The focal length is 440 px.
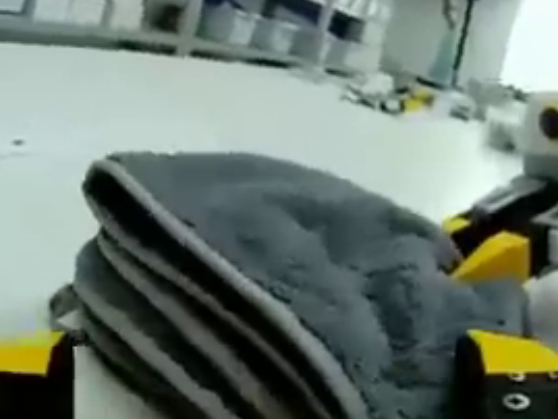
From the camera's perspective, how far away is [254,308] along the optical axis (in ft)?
0.43

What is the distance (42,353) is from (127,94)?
58.9 centimetres

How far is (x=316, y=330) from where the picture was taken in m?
0.13

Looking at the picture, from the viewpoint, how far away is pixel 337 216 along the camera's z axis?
7.28 inches

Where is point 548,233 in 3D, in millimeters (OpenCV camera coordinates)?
(161, 20, 228)

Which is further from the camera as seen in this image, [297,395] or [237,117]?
[237,117]

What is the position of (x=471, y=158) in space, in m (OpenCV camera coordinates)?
(0.407, -0.096, 0.862)

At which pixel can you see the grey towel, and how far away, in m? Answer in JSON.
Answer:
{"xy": [293, 293], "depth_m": 0.137}

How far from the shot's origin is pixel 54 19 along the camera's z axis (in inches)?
86.17

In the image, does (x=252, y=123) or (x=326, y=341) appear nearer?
(x=326, y=341)

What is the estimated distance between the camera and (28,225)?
0.783ft

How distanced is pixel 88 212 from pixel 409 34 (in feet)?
20.62

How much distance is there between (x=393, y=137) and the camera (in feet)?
2.76

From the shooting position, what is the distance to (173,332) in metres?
0.15

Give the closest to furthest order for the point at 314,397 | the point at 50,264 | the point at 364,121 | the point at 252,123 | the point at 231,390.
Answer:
the point at 314,397 → the point at 231,390 → the point at 50,264 → the point at 252,123 → the point at 364,121

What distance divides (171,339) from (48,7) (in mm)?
2655

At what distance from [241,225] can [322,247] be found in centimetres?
3.2

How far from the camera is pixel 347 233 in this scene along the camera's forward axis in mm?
184
